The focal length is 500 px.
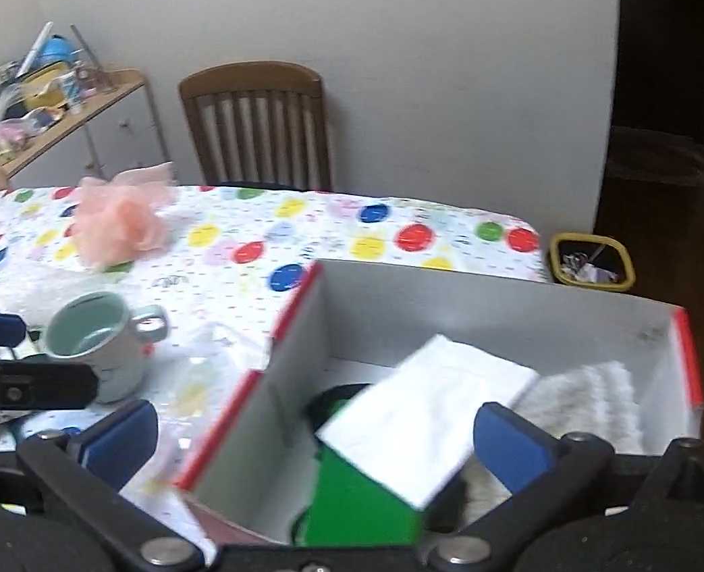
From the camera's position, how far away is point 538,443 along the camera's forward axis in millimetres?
98

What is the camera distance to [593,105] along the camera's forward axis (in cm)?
109.9

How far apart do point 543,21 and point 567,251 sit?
617 millimetres

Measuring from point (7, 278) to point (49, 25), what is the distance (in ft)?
3.274

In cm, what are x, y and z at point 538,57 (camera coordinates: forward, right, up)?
(106.3, 45.4, 54.6)

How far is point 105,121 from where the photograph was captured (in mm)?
1151

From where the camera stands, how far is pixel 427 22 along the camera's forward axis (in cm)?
107.3

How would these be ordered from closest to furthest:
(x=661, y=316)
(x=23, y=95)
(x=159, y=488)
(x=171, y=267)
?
(x=661, y=316)
(x=159, y=488)
(x=171, y=267)
(x=23, y=95)

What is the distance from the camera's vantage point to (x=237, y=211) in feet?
2.132

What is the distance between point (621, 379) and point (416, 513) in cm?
16.6

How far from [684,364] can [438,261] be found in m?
0.300

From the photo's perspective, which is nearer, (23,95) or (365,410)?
(365,410)

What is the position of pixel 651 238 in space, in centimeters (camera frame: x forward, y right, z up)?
(175.7, 120.6, 19.2)

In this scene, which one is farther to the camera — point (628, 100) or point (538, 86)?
point (628, 100)

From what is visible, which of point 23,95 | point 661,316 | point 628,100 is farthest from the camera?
point 628,100

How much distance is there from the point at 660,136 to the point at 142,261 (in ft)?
9.471

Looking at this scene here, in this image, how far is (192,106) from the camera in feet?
4.219

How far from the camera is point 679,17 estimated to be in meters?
2.007

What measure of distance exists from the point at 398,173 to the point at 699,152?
83.70 inches

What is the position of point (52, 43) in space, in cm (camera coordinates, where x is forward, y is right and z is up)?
(115.9, -86.3, 71.8)

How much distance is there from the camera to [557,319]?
33.8 centimetres

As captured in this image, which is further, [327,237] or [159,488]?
[327,237]

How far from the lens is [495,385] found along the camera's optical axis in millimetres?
315
